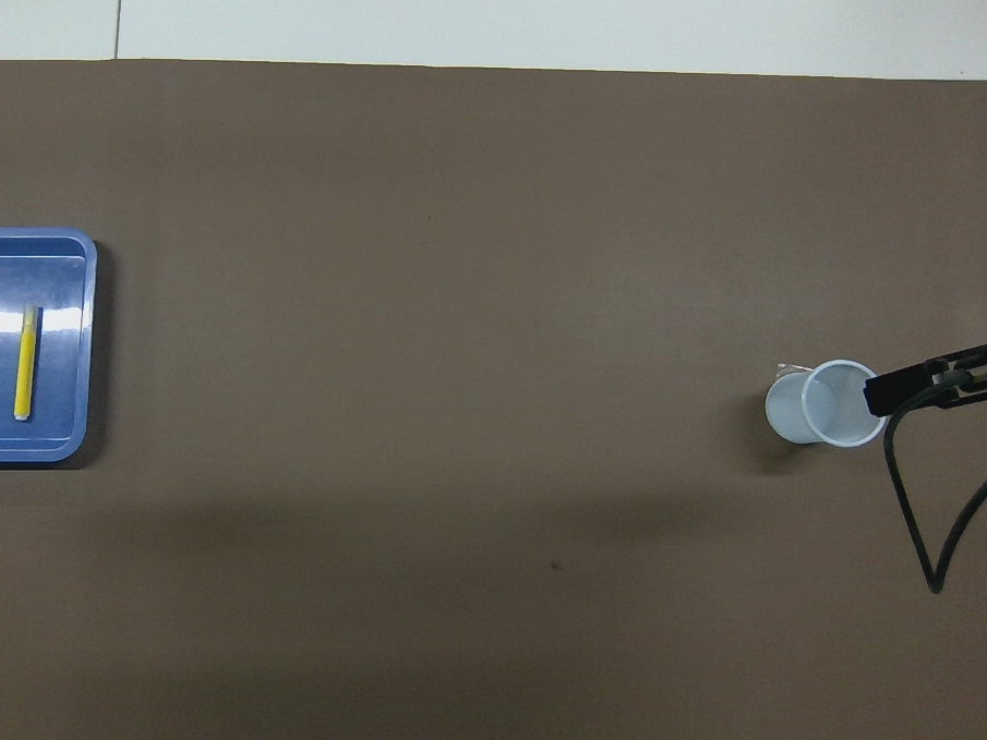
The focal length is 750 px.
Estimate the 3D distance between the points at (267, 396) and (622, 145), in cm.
53.2
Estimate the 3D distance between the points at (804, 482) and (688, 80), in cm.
50.8
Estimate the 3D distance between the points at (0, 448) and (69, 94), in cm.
44.0
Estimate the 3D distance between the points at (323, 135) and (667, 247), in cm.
44.5
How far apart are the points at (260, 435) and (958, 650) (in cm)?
82.4
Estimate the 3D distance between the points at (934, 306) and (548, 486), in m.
0.514
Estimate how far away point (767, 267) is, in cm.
90.0
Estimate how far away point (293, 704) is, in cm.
82.2
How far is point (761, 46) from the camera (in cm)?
94.0
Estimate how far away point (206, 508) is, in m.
0.849
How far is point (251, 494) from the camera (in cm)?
85.3
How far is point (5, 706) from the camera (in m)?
0.815
